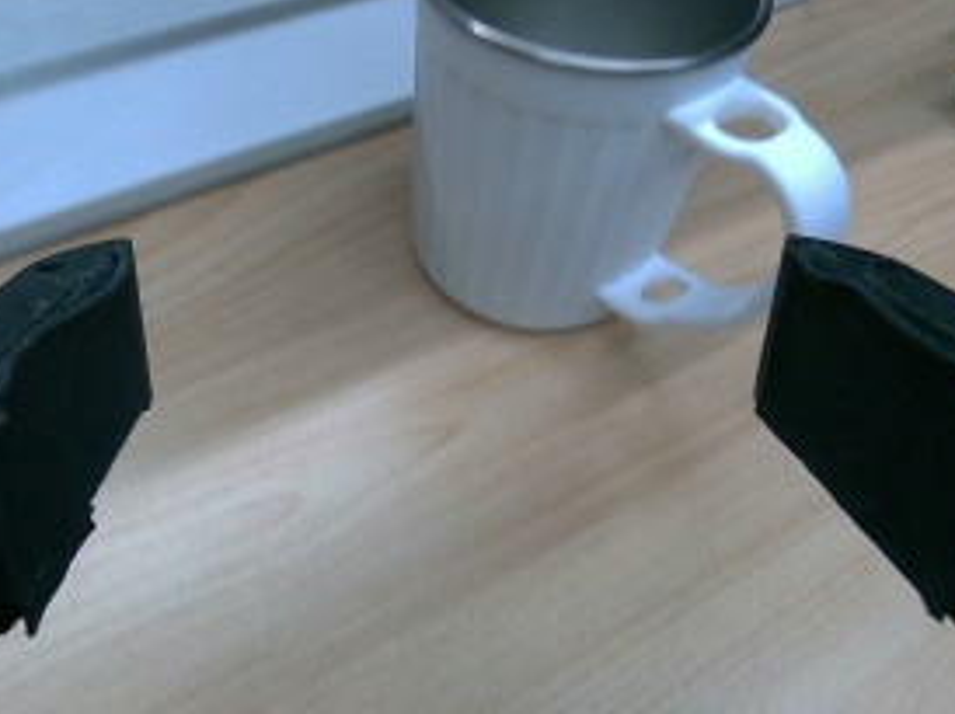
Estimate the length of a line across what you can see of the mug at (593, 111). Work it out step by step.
Real span ~ 9.1 cm
Edges: (416, 111), (796, 111)
Apparent span = 796 - 416 = 380 px
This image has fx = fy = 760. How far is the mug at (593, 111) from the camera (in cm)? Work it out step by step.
Depth = focal length * real span / apparent span = 760 * 9.1 / 380 = 18.2 cm
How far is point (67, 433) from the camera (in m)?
0.080
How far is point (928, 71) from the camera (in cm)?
34.0
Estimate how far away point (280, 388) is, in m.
0.224
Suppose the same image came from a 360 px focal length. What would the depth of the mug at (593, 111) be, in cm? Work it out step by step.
Depth = focal length * real span / apparent span = 360 * 9.1 / 380 = 8.6 cm
